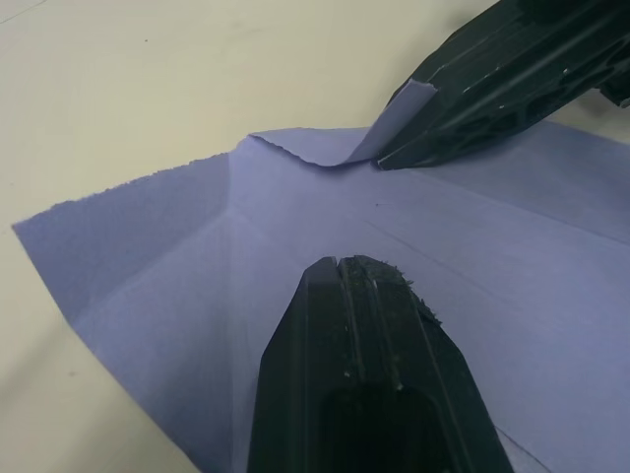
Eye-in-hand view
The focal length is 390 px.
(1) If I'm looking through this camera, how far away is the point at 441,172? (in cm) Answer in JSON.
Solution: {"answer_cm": 11.4}
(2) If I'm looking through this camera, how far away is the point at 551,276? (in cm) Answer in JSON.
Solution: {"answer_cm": 9.4}
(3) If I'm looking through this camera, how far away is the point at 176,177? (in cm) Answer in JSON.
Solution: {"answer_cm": 10.6}
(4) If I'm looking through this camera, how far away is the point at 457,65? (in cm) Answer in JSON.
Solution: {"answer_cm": 9.4}
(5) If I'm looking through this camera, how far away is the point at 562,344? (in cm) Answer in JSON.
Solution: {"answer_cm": 8.4}
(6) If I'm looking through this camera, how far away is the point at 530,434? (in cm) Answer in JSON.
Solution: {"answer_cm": 7.5}
